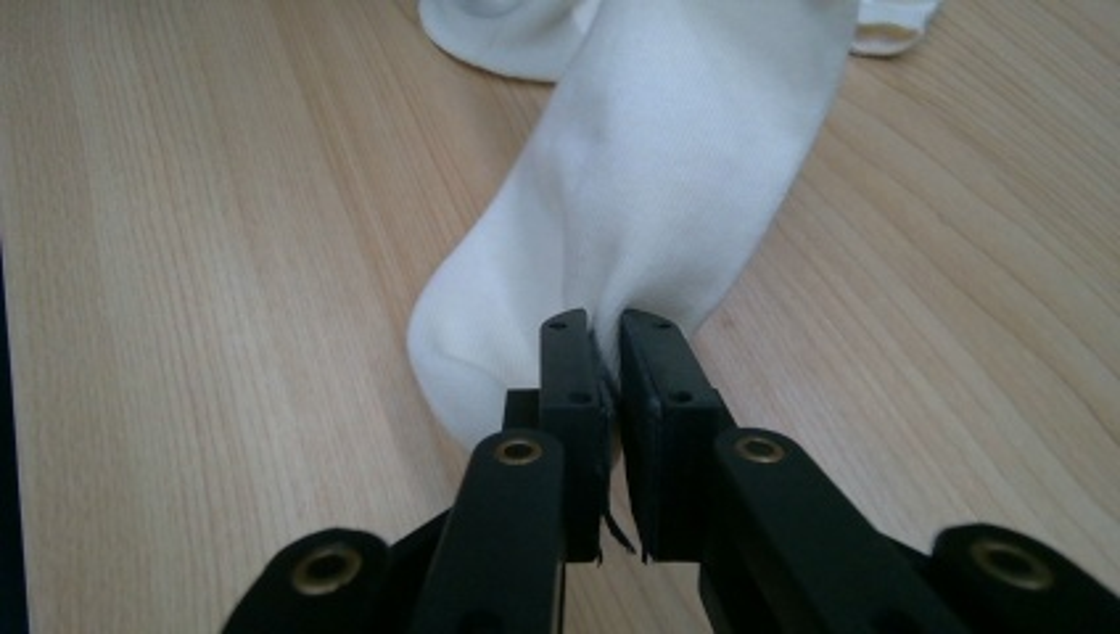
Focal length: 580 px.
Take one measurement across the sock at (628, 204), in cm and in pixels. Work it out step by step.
Physical span ≈ 4.9 cm
Edge pixels: (528, 142), (737, 272)
Span in the image = √((737 - 528)² + (272 - 142)²) = 246 px
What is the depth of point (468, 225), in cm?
15.4
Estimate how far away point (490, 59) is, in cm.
17.8
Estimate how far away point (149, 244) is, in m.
0.147
